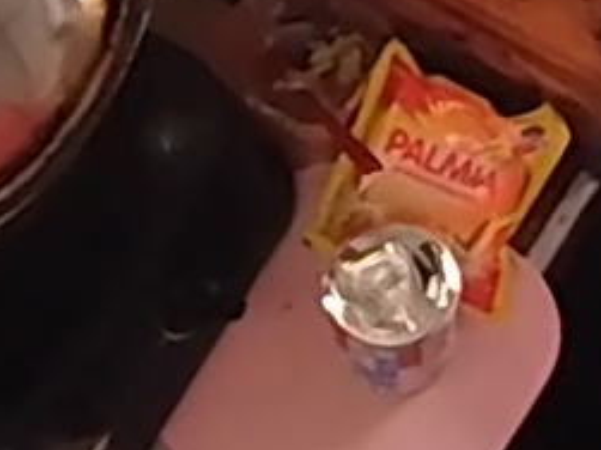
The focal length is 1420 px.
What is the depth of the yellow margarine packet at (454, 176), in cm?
88.8
